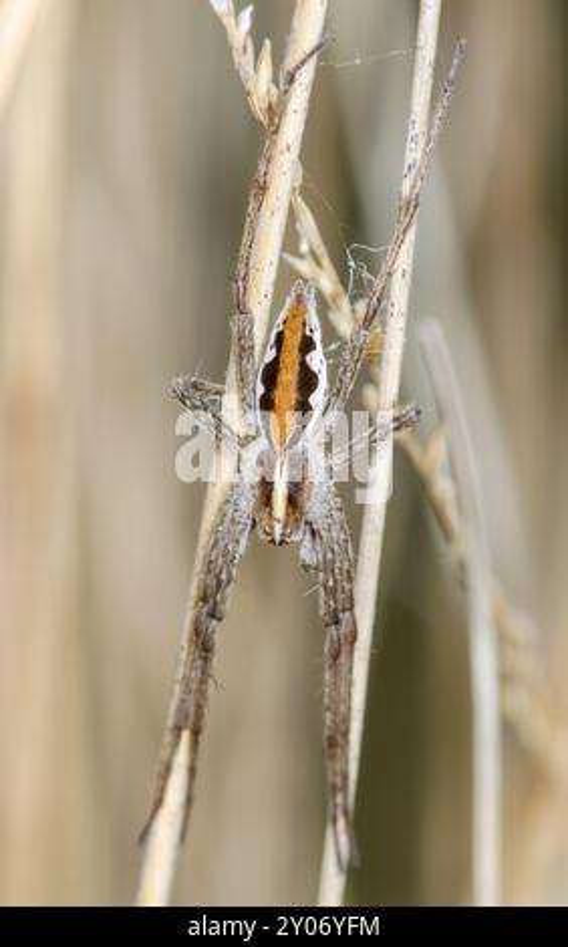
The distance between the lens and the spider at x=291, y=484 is 8.3 centimeters.
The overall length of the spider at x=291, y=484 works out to 3.5 centimeters.
